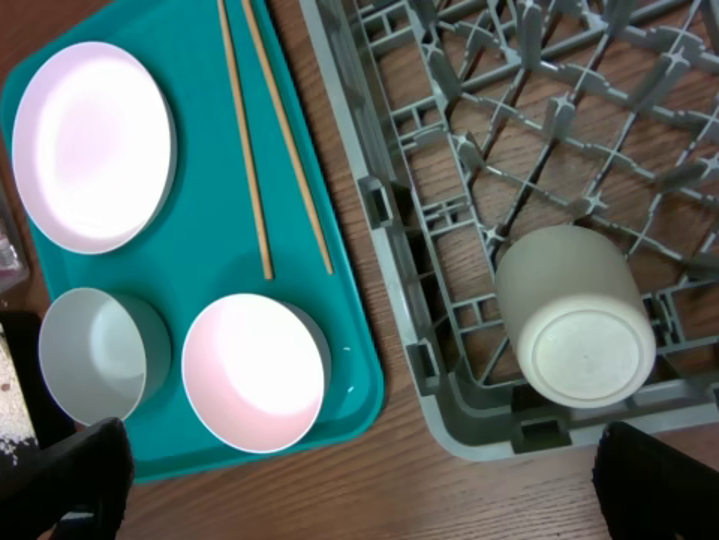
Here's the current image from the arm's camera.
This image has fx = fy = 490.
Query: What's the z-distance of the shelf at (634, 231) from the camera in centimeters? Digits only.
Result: No shelf in this image
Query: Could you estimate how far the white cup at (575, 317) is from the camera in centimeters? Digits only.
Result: 20.4
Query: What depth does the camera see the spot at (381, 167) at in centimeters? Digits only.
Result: 29.2
